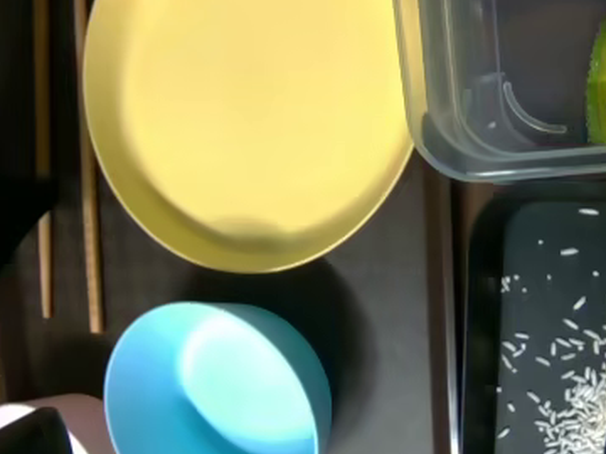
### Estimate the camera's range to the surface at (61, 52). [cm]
about 33.1 cm

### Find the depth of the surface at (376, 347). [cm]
about 26.5 cm

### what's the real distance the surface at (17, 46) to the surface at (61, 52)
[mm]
about 37 mm

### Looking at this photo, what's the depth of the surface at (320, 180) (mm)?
about 268 mm

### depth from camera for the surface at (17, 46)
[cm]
about 34.6 cm

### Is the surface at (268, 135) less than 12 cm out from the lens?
no

